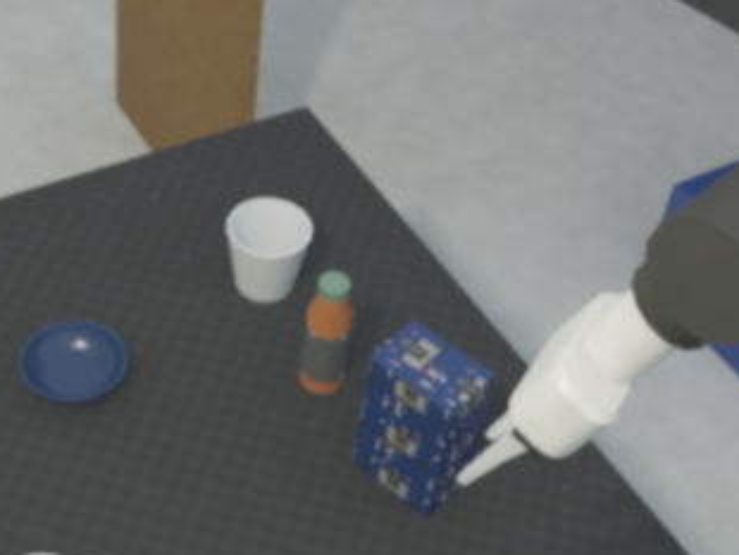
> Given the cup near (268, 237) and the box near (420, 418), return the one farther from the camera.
The cup.
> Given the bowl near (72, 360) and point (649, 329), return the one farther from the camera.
The bowl near (72, 360).
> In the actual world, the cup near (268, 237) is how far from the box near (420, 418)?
36 centimeters.
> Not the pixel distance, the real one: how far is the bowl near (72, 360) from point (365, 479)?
32 centimeters.
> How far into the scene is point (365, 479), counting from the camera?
146 centimeters.
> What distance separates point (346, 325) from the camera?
147 centimeters.
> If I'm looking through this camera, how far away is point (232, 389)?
152 centimeters.
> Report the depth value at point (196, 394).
151 centimeters.
